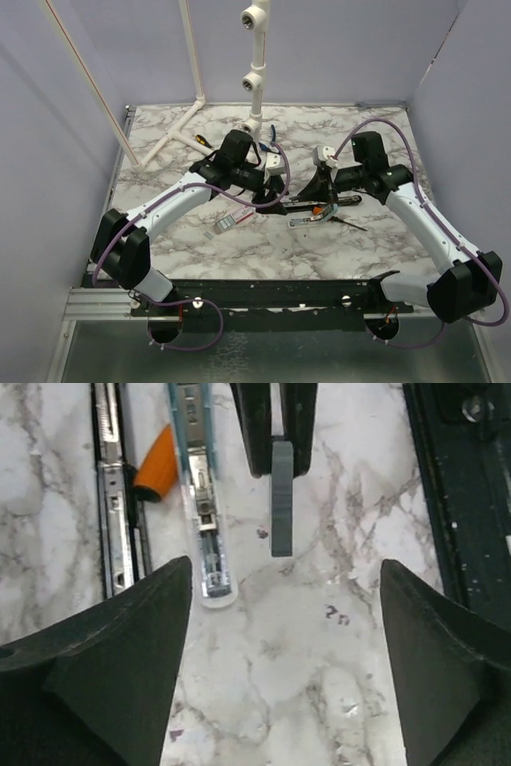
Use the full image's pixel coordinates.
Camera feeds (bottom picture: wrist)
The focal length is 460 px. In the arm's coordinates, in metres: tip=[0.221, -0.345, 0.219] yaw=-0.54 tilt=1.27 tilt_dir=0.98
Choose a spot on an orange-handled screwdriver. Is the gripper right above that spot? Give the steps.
Orange-handled screwdriver: pixel (157, 463)
Spot straight below the gripper: (285, 571)
Error right in the image ≈ -0.080 m
Error up in the image ≈ 0.126 m
Image right, in the arm's axes = (cos(yaw), sin(yaw)) = (cos(-0.54), sin(-0.54)) = (0.858, -0.514)
Image up, in the arm's axes = (-sin(yaw), cos(yaw)) = (0.514, 0.858)
Move = error right × image right + error up × image up = -0.080 × (0.858, -0.514) + 0.126 × (0.514, 0.858) = (-0.004, 0.149) m
Target = tip + move = (0.221, -0.345) + (-0.004, 0.149) = (0.217, -0.196) m
Distance to move = √((-0.004)² + 0.149²) = 0.149 m
Lined up (within 0.02 m)? 0.149 ≥ 0.02, so no
